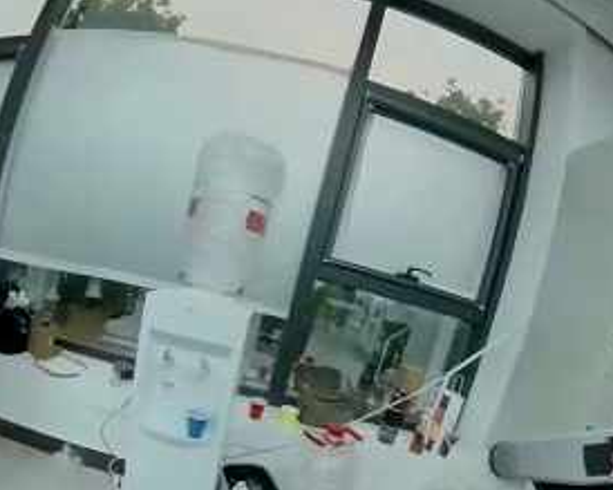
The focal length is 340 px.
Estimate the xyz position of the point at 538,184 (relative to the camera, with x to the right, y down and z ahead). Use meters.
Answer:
(1.075, -0.337, 1.472)

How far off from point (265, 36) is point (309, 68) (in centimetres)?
26.9

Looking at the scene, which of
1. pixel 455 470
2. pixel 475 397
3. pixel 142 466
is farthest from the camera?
pixel 475 397

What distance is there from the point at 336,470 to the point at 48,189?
1.803 meters

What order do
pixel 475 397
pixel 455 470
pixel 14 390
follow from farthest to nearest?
pixel 475 397
pixel 14 390
pixel 455 470

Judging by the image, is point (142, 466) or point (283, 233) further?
point (283, 233)

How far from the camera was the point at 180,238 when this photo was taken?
4.870 feet

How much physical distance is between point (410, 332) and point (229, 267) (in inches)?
40.28

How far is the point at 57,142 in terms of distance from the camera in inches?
58.48

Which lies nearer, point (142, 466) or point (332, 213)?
point (142, 466)

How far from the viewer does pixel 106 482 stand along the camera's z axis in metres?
0.984

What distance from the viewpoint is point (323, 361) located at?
1510 mm

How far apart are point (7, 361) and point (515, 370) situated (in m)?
2.146

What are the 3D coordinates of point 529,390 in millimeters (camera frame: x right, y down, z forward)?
(877, 512, 1087)

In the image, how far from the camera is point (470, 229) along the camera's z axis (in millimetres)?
1602

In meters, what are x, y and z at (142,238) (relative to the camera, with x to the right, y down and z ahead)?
(-0.740, -0.057, 1.476)

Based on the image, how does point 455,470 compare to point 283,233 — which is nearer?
point 455,470

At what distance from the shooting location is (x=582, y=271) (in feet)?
3.445

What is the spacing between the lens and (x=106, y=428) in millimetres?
1071

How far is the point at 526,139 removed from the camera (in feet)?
5.199

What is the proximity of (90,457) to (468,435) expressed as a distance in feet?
5.588

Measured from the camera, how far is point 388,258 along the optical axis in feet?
5.101

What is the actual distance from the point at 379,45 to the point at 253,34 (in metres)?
0.589
